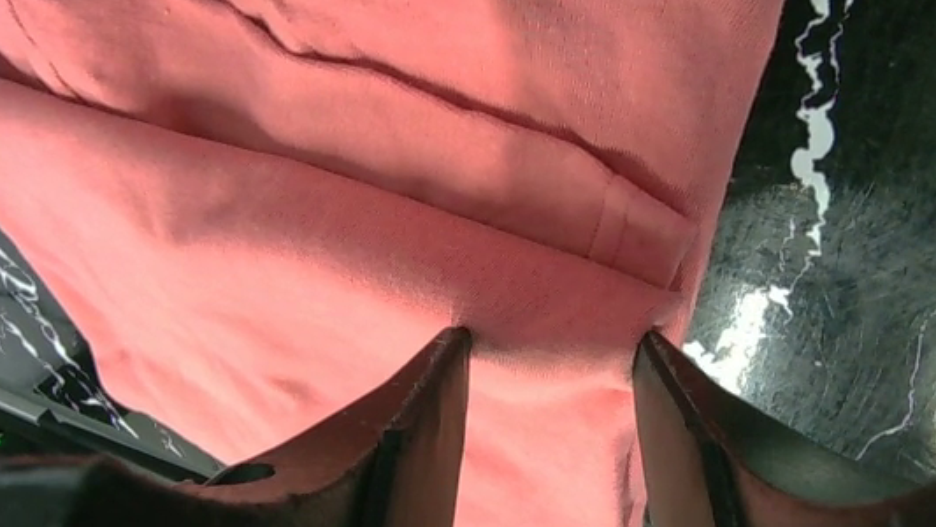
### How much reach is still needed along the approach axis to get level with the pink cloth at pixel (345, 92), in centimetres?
4.9

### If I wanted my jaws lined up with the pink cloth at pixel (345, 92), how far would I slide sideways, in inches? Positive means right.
-1.8

